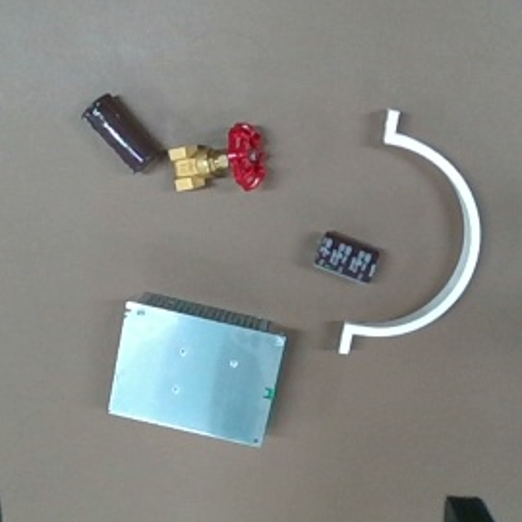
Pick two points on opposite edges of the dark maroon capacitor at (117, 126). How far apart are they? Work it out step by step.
True size ≈ 6.3 cm
Opposite edges: (94, 101), (149, 161)
Size in the image = √((149 − 94)² + (161 − 101)²) = 81 px
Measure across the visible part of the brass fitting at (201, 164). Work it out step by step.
True size ≈ 4.1 cm
Opposite edges: (175, 170), (226, 160)
Size in the image = √((226 − 175)² + (170 − 160)²) = 52 px
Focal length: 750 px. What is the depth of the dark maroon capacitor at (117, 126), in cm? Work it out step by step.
Distance from the camera = focal length × true size / size in the image = 750 × 6.3 / 81 = 58.3 cm
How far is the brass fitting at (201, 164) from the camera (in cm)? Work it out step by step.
Distance from the camera = focal length × true size / size in the image = 750 × 4.1 / 52 = 59.1 cm
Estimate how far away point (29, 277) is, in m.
0.64
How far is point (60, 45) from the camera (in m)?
0.60
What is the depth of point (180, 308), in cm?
60.9
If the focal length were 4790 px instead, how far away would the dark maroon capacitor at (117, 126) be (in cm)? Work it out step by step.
Distance from the camera = focal length × true size / size in the image = 4790 × 6.3 / 81 = 372.6 cm
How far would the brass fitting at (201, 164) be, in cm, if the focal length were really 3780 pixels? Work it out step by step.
Distance from the camera = focal length × true size / size in the image = 3780 × 4.1 / 52 = 298.0 cm
